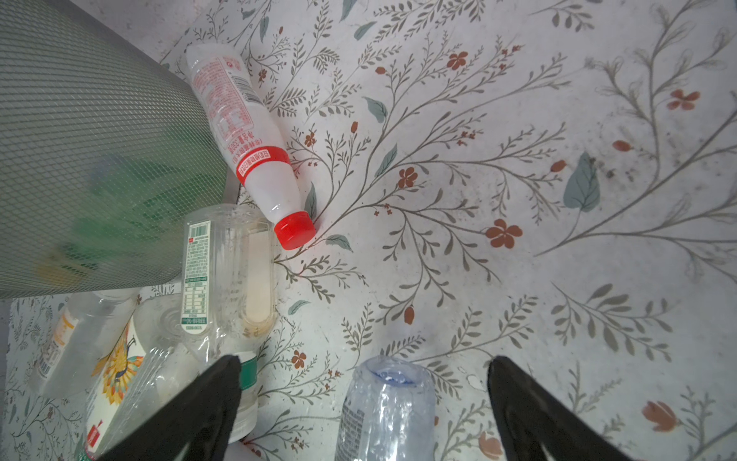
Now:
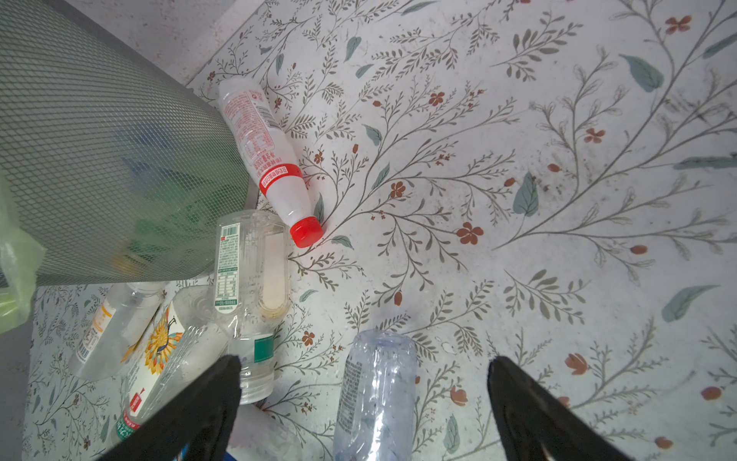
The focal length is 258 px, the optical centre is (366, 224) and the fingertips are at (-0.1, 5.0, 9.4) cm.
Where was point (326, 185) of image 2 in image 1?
[319, 173]
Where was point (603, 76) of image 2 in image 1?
[695, 17]
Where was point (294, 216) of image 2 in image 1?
[279, 211]
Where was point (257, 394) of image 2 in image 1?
[235, 432]
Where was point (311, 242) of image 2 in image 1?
[301, 242]
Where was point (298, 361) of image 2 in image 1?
[287, 387]
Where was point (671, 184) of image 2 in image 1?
out of view
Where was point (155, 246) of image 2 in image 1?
[100, 252]
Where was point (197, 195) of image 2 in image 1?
[159, 186]
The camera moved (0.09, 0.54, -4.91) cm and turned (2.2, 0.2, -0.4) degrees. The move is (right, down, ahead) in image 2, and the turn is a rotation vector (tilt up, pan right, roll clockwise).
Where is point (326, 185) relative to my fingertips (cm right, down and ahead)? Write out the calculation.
In image 1: (319, 173)
Lens distortion: small
Corrected for the turn = (319, 173) rotated by (-2.2, -0.2, 0.4) degrees = (319, 183)
Shift in x = 319 - 326 = -7 px, too small to triangulate
Depth ≈ 28.4 cm
Right of the camera ≈ -4.3 cm
Down from the camera ≈ -4.0 cm
Offset = (right, down, depth) - fingertips = (-4.3, -4.0, 28.4) - (-0.1, 5.0, 9.4) = (-4.2, -9.0, 19.0) cm
Between the fingers? no
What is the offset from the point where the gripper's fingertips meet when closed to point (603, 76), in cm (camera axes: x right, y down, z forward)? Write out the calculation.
In image 1: (695, 17)
Lens distortion: small
Corrected for the turn = (695, 17) rotated by (-2.2, -0.2, 0.4) degrees = (685, 36)
Shift in x = 685 - 603 = 82 px
Pixels from centre = 685 - 366 = 319 px
Depth = (focal length · move right - pixels from centre · move ahead) / shift = (258 · 0.09 - 319 · (-4.91)) / 82 = (23.22 - (-1566.29)) / 82 = 1589.51 / 82 = 19.4 cm
Right of the camera ≈ 17.9 cm
Down from the camera ≈ -10.4 cm
Offset = (right, down, depth) - fingertips = (17.9, -10.4, 19.4) - (-0.1, 5.0, 9.4) = (18.0, -15.4, 10.0) cm
Between the fingers? no
